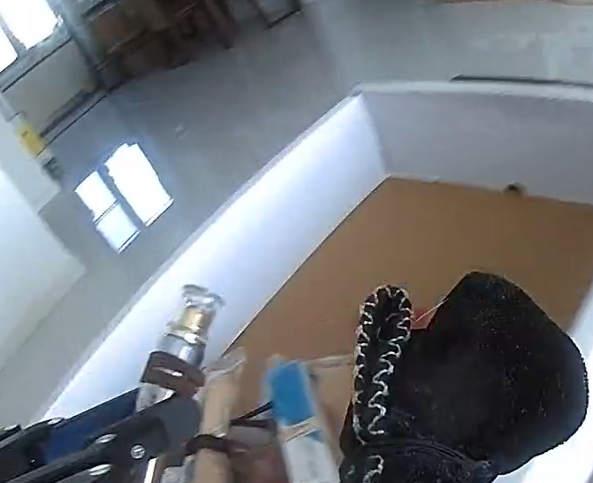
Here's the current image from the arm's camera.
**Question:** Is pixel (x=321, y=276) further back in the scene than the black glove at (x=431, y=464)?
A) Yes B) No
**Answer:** A)

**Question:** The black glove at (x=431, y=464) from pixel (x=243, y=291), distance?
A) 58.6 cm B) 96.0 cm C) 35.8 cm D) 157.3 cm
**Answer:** C)

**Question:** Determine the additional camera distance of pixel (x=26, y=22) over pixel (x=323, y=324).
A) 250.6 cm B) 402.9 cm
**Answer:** B)

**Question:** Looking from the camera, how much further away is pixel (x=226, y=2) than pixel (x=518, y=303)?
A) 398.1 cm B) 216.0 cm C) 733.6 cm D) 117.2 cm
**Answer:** A)

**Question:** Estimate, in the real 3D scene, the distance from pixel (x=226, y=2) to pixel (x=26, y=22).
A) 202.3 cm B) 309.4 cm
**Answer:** A)

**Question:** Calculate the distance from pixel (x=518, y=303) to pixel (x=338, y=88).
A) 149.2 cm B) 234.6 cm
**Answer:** B)

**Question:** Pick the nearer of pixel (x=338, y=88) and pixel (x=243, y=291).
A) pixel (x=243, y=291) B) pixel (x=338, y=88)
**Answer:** A)

